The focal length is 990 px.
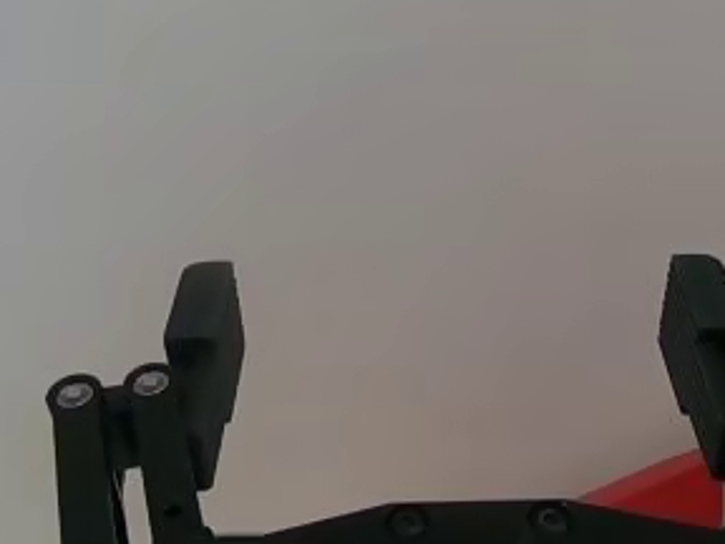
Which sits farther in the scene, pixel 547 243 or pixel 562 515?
pixel 547 243

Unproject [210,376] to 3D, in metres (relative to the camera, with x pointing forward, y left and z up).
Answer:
(0.163, 0.024, -0.017)

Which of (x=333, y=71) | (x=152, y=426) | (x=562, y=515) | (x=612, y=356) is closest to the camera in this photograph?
(x=562, y=515)

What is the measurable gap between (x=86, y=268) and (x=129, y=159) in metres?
0.05

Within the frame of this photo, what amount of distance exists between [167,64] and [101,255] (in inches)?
3.68

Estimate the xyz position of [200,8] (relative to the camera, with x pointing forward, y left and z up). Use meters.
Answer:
(0.424, 0.069, 0.113)

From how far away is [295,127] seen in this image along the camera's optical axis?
460 millimetres

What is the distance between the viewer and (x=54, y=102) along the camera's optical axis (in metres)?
0.42

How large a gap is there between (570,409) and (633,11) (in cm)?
22.9

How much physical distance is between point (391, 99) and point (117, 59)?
127mm

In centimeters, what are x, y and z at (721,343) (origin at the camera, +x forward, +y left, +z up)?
(15.8, -5.8, -1.2)

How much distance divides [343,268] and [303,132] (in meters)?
0.08

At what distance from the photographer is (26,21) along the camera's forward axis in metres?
0.41

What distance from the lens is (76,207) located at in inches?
17.59

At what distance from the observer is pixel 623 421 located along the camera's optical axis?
1.943ft

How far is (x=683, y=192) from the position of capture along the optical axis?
54.6 cm

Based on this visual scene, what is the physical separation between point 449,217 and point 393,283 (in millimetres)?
44

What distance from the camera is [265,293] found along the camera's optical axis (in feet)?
1.61

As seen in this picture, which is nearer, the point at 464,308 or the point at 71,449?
the point at 71,449

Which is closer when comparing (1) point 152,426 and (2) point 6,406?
(1) point 152,426

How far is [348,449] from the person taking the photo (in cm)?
53.1

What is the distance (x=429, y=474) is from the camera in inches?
21.74

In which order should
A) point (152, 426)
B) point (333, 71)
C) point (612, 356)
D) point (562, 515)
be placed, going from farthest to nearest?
1. point (612, 356)
2. point (333, 71)
3. point (152, 426)
4. point (562, 515)
